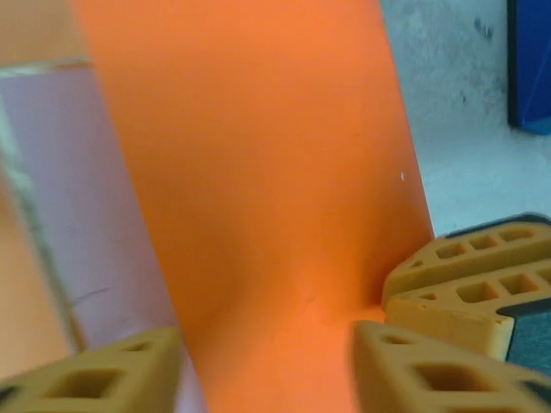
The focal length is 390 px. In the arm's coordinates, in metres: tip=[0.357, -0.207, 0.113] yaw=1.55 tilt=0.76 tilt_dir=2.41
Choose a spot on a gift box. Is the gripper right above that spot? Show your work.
Gift box: pixel (77, 212)
Spot straight below the gripper: (213, 318)
Error right in the image ~ -0.041 m
Error up in the image ~ 0.030 m
Image right, in the arm's axes = (cos(yaw), sin(yaw)) = (cos(1.55), sin(1.55)) = (0.021, 1.000)
Image up, in the arm's axes = (-sin(yaw), cos(yaw)) = (-1.000, 0.021)
Move = error right * image right + error up * image up = -0.041 * (0.021, 1.000) + 0.030 * (-1.000, 0.021) = (-0.031, -0.040) m
New position = tip + move = (0.357, -0.207) + (-0.031, -0.040) = (0.326, -0.247) m
Distance to move = sqrt((-0.031)**2 + (-0.040)**2) = 0.051 m
Lined up (within 0.02 m)? 0.051 >= 0.02, so no
